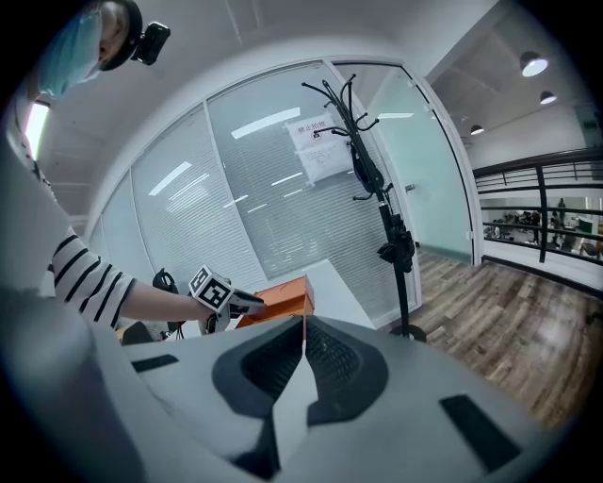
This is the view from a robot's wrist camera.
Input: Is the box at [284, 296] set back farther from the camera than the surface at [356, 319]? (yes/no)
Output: yes
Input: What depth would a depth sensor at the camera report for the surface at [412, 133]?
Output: 102.4 cm
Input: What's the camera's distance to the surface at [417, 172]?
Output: 129.4 cm
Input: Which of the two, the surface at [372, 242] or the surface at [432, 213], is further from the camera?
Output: the surface at [432, 213]
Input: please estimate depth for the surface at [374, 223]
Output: 92.3 cm
